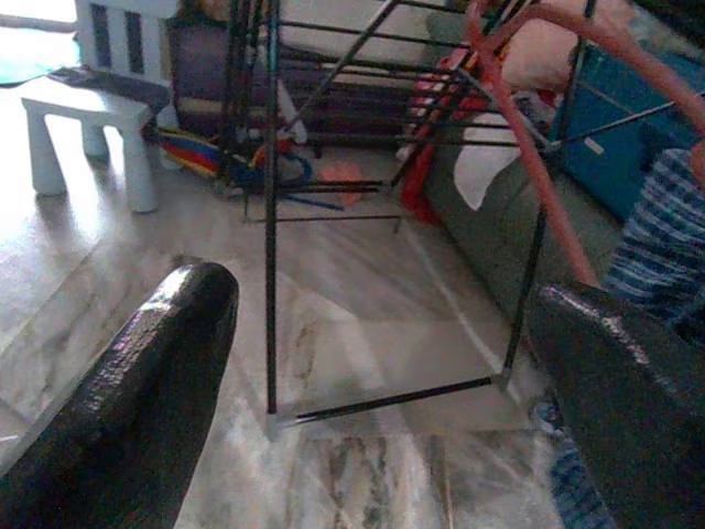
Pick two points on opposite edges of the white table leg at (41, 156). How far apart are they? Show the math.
Real size ≈ 19.9 cm
Edge pixels: (31, 113), (51, 194)
Size in pixels = sqrt((51 - 31)^2 + (194 - 113)^2) = 83 px
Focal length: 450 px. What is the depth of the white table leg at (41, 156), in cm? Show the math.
Distance from the camera = focal length * real size / size in pixels = 450 * 19.9 / 83 = 107.9 cm
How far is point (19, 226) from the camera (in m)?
1.03
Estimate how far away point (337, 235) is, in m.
1.26
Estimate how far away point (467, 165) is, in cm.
108.3
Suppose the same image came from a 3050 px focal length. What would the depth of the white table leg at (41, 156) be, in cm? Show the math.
Distance from the camera = focal length * real size / size in pixels = 3050 * 19.9 / 83 = 731.3 cm
